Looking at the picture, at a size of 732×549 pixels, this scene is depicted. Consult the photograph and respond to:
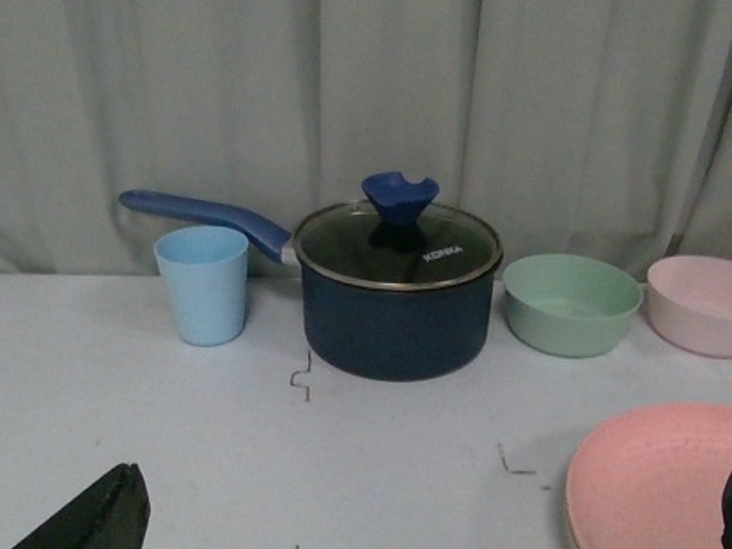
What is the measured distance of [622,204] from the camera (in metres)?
0.660

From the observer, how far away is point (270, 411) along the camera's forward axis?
0.525 m

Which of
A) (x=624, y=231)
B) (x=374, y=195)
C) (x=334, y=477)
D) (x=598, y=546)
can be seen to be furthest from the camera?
(x=624, y=231)

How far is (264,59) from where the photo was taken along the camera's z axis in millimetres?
579

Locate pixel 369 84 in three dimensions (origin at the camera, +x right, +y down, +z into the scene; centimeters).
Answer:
(0.3, -15.3, 58.2)

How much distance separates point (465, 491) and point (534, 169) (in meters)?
0.299

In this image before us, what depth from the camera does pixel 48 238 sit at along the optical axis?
0.663m

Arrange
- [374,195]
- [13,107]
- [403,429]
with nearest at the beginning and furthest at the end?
[403,429], [374,195], [13,107]

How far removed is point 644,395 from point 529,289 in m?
0.152

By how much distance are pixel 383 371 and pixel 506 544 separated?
0.180 m

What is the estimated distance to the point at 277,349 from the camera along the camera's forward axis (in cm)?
60.1

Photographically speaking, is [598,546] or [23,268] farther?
[23,268]

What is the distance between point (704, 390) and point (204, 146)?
46.0 centimetres

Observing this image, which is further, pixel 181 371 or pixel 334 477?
pixel 181 371

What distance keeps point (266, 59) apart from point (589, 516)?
0.416 meters

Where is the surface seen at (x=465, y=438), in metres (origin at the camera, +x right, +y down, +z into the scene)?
(0.071, 0.118, 0.502)

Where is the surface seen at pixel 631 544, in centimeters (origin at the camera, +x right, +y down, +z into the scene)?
(15.4, 15.6, 40.0)

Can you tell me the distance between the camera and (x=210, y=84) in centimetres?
58.7

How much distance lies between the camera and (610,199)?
654mm

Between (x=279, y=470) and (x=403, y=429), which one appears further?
(x=403, y=429)

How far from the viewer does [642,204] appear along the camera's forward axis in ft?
2.164

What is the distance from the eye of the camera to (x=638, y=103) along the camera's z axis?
0.610 meters

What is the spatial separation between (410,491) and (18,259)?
0.470m
